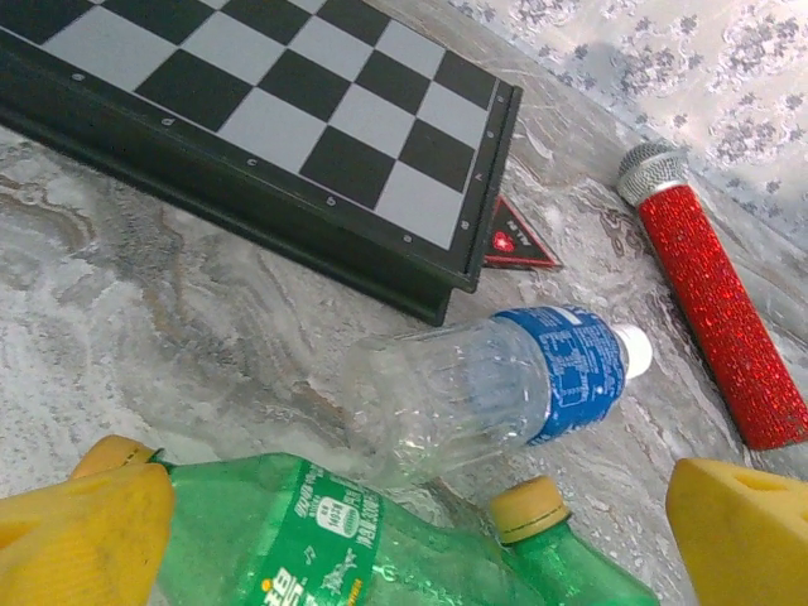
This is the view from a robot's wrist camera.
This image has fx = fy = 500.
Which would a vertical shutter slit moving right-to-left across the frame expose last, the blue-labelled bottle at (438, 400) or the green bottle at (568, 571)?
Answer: the blue-labelled bottle
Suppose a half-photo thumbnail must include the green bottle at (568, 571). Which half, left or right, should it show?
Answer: right
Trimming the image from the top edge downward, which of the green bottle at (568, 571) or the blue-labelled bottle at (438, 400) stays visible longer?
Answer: the green bottle
